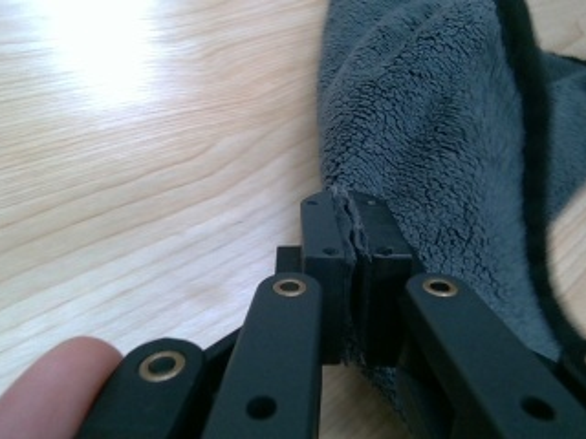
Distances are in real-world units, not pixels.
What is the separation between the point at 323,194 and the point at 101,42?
13.1 cm

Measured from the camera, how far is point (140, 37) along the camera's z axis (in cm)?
18.2

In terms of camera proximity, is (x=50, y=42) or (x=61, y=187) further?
(x=50, y=42)

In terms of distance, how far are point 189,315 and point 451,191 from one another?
0.318 feet

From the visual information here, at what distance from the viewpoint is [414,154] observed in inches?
5.56

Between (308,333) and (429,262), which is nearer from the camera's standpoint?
(308,333)

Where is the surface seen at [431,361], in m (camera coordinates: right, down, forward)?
(0.022, 0.023, 0.063)

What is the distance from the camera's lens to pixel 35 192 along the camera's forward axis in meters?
0.131

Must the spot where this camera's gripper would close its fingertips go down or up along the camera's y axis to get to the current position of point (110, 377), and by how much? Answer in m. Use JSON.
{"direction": "down", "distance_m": 0.017}

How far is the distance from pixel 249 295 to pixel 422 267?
0.061 meters

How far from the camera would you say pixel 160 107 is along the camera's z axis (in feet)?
0.532

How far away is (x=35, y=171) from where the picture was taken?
13.5 cm

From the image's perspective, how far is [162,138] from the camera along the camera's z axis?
15.4cm

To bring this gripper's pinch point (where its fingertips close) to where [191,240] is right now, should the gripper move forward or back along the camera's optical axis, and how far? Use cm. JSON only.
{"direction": "forward", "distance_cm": 2.1}

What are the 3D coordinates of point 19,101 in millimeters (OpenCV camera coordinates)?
(-103, -44, 149)

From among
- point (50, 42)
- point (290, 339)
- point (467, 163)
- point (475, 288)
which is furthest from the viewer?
point (50, 42)

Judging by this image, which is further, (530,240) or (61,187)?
(530,240)

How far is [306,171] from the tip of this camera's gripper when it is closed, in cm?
5.5

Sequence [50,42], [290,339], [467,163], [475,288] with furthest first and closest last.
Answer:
[50,42], [467,163], [475,288], [290,339]

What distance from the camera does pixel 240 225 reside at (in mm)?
140

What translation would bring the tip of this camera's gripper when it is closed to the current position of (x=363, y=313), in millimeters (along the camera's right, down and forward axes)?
(3, 14, -28)

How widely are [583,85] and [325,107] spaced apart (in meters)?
0.146

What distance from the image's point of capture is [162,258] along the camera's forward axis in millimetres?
128

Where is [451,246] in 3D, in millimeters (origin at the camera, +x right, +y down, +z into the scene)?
(53, 9, 131)

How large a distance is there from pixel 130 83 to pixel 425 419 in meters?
0.162

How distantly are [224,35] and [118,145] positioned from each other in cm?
8.5

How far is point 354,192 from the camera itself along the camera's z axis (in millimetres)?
113
